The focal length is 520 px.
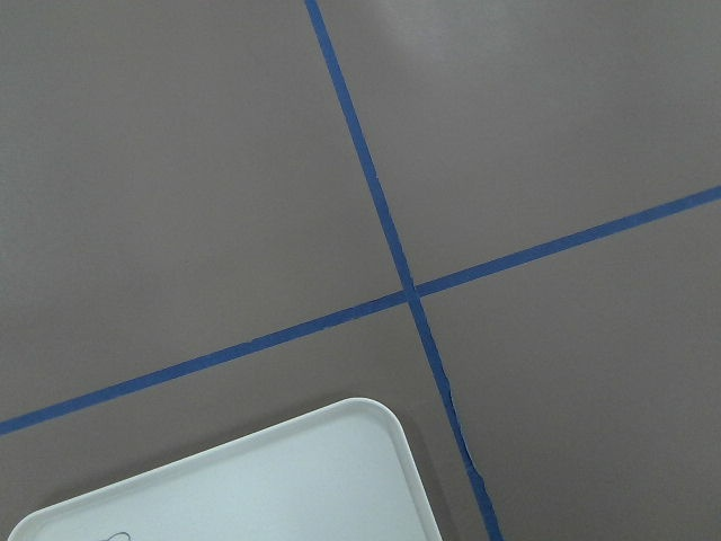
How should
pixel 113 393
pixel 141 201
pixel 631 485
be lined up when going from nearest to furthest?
pixel 631 485
pixel 113 393
pixel 141 201

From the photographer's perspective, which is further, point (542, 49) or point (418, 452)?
point (542, 49)

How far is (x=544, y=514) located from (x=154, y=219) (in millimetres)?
379

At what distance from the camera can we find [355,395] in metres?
0.401

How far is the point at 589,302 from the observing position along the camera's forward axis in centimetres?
40.5

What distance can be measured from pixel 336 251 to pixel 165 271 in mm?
140

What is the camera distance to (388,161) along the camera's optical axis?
0.433 meters

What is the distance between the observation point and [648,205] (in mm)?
416

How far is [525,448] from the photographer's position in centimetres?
38.8

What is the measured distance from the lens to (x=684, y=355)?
0.394 m

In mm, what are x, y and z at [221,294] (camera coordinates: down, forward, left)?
(17, 419, 112)

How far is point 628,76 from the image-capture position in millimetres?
436

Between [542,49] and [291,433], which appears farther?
[542,49]

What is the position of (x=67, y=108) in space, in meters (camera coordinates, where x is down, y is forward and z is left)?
(-0.144, 0.455, 0.256)

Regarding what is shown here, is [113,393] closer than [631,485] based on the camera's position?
No

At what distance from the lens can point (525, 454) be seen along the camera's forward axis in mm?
387

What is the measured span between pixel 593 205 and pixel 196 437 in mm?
359

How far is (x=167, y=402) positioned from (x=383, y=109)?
0.294 metres

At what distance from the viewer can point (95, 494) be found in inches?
15.37

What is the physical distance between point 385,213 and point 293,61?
0.520 feet

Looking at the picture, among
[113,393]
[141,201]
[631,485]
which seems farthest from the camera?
[141,201]

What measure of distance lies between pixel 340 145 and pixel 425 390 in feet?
0.688

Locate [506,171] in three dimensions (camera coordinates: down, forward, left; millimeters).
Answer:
(-83, 427, -118)
